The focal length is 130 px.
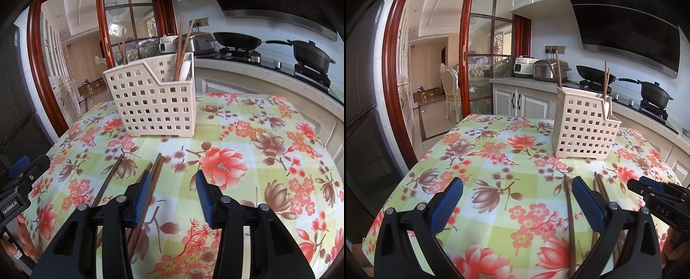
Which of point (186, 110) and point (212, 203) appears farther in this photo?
point (186, 110)

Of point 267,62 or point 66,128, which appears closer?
point 267,62

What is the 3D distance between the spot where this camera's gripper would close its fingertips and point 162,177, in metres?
0.064

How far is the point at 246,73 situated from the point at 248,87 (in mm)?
67

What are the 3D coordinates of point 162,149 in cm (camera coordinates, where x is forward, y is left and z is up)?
(23.5, 1.8, -1.4)

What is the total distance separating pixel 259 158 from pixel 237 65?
419 millimetres

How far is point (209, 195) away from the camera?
0.275 feet

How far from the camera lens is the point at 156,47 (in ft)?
4.340

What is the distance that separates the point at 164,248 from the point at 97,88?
18.928ft

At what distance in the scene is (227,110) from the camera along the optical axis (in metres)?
0.313

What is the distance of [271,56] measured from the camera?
0.618 meters

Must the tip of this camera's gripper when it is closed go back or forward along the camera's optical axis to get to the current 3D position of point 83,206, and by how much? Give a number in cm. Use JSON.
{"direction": "back", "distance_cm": 6.6}

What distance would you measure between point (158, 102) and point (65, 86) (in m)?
2.637

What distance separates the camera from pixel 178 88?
189mm

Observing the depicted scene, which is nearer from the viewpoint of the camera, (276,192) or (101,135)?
(276,192)

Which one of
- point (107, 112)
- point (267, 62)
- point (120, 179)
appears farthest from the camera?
point (267, 62)

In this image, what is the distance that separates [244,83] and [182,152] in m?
0.450

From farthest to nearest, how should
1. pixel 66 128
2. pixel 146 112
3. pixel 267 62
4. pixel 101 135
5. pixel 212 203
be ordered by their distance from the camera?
pixel 66 128
pixel 267 62
pixel 101 135
pixel 146 112
pixel 212 203

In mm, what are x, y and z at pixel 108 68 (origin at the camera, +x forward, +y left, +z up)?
(1102, 662, 756)

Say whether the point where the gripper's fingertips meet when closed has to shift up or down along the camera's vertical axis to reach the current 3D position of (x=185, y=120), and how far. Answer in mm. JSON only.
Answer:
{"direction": "up", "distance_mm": 74}

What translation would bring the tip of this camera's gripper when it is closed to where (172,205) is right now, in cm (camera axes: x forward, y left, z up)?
(2.4, 0.2, -4.4)

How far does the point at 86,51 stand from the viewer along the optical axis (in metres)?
3.569

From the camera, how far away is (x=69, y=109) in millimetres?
1617

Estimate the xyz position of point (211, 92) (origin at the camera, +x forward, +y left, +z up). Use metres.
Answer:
(0.652, -0.204, 0.264)

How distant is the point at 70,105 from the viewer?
177.8cm

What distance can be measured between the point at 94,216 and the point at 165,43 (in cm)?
138.9

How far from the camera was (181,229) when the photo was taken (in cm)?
12.9
